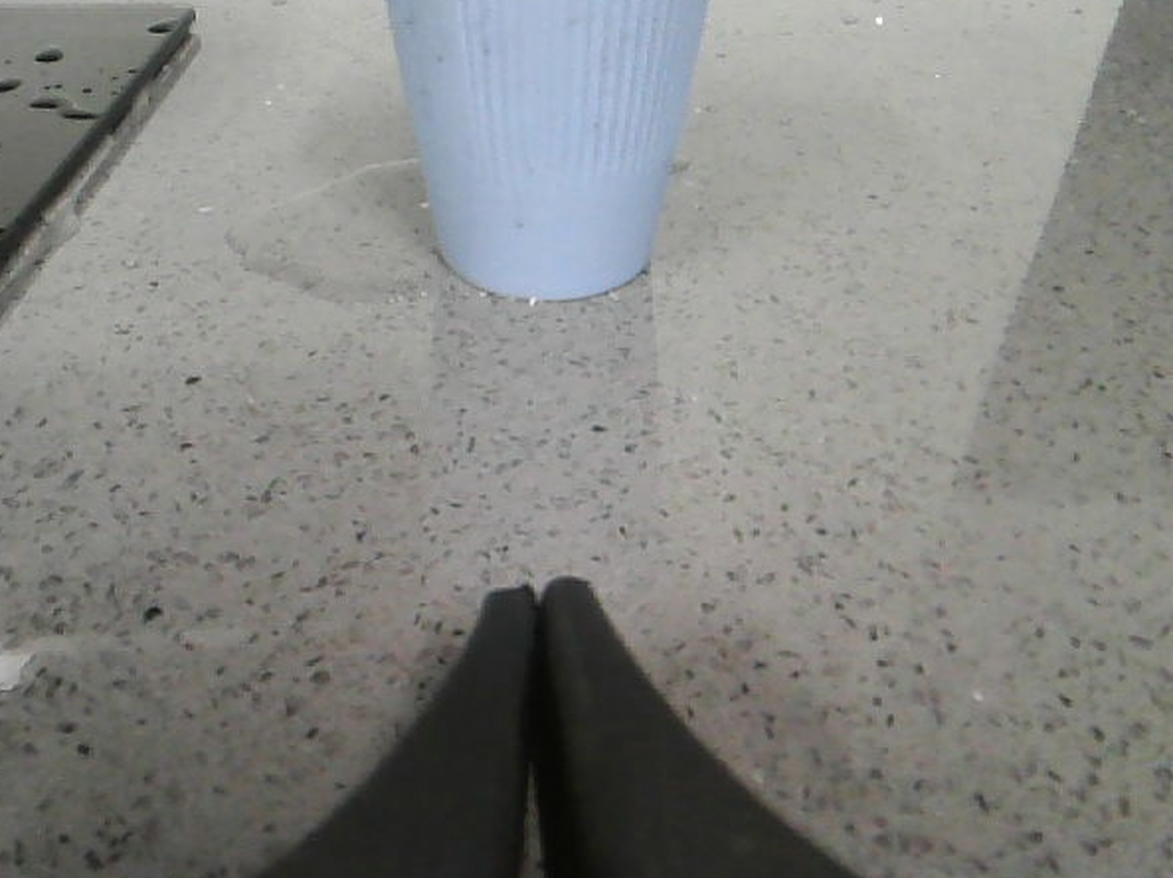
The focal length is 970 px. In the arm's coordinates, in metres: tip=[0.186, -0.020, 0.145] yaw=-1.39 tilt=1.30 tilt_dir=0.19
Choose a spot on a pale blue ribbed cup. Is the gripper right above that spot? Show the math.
Pale blue ribbed cup: at (544, 105)
Where the gripper would land: (562, 794)
Gap right in the image ≈ 0.003 m
Gap up in the image ≈ 0.121 m
Image right, in the arm's axes = (cos(yaw), sin(yaw)) = (cos(-1.39), sin(-1.39)) = (0.180, -0.984)
Image up, in the arm's axes = (-sin(yaw), cos(yaw)) = (0.984, 0.180)
Move = gap right × image right + gap up × image up = 0.003 × (0.180, -0.984) + 0.121 × (0.984, 0.180) = (0.120, 0.019) m
New position = tip + move = (0.186, -0.020) + (0.120, 0.019) = (0.306, -0.001) m
Length of the move = √(0.120² + 0.019²) = 0.121 m
Lined up (within 0.02 m)? 0.121 ≥ 0.02, so no
